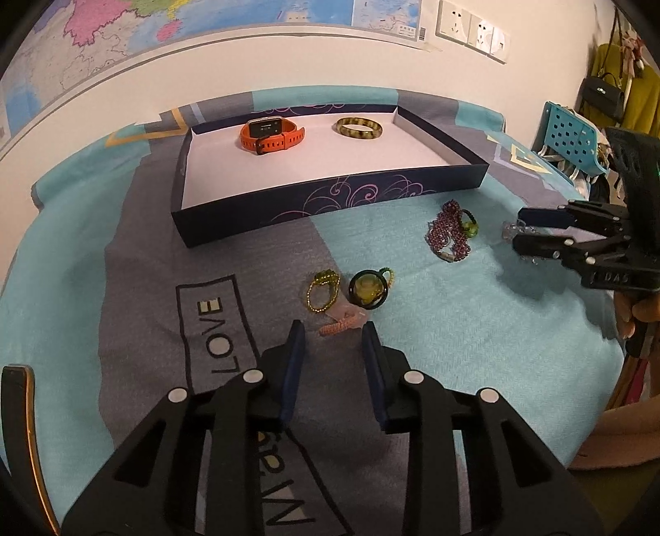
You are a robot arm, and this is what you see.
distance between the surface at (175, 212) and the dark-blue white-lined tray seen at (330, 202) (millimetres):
109
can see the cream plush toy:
No
